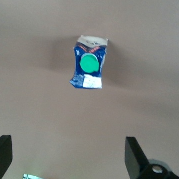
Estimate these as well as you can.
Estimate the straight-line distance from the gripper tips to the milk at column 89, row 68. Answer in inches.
7.5 inches.
